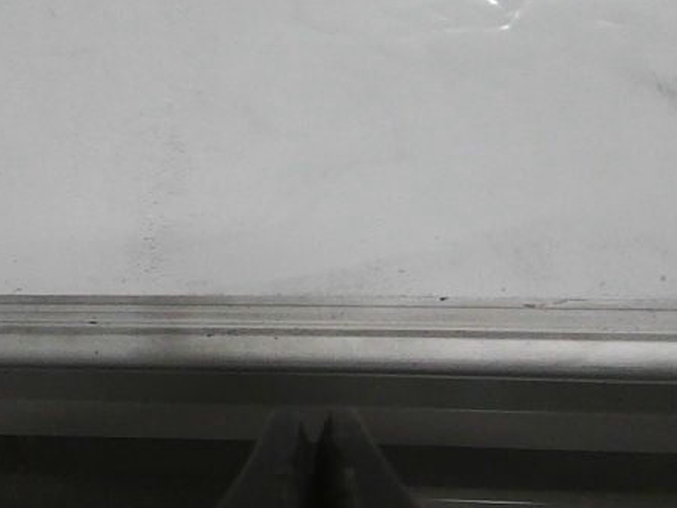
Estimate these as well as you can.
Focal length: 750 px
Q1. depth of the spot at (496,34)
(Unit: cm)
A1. 21.8

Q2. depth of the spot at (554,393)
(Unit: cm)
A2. 20.7

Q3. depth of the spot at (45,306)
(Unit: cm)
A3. 22.1

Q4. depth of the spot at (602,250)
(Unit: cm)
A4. 20.9

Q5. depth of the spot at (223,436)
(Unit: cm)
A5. 22.9

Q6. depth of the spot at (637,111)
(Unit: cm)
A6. 21.2

